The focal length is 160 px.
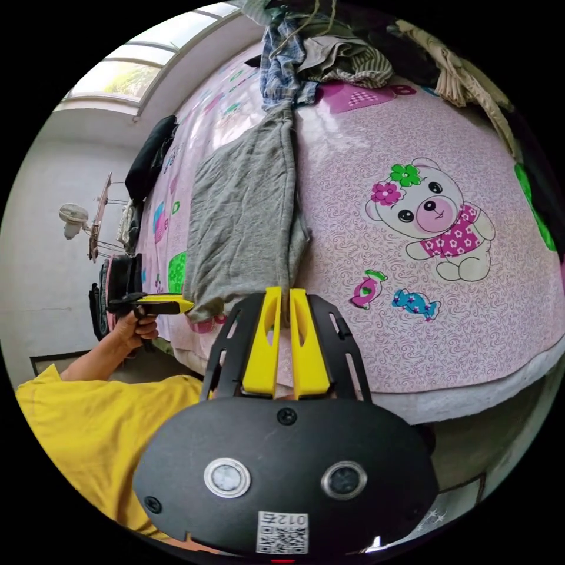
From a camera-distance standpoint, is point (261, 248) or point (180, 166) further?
point (180, 166)

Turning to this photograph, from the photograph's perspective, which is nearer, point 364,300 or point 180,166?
point 364,300

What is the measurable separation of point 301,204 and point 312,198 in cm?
1.7

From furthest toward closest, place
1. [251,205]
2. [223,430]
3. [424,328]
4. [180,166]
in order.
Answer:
[180,166] → [251,205] → [424,328] → [223,430]

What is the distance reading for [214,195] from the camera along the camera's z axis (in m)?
0.27

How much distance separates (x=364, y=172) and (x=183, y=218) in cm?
42.0

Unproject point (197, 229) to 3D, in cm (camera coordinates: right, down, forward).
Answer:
(-17.3, -11.8, 29.4)

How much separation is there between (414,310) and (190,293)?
1.083 feet

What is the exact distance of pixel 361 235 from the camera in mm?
156

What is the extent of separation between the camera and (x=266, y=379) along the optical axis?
6.1 cm

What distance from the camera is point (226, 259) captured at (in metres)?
0.24

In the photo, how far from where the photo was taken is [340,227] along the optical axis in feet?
0.55

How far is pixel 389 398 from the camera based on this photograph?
0.14 meters

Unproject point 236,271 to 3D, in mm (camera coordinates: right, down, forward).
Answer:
(-68, -25, 231)

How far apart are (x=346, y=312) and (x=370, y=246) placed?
7.3cm

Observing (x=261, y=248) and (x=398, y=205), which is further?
(x=261, y=248)

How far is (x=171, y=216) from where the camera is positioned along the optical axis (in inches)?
15.93

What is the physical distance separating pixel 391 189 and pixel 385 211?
0.03 metres

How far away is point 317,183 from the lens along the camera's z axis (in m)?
0.18

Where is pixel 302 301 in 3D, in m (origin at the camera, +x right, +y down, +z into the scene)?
(0.012, 0.008, 0.103)

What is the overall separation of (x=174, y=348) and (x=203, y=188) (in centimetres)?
45.2

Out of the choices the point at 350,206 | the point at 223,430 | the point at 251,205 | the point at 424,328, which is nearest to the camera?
the point at 223,430

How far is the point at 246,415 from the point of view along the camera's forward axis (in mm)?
43
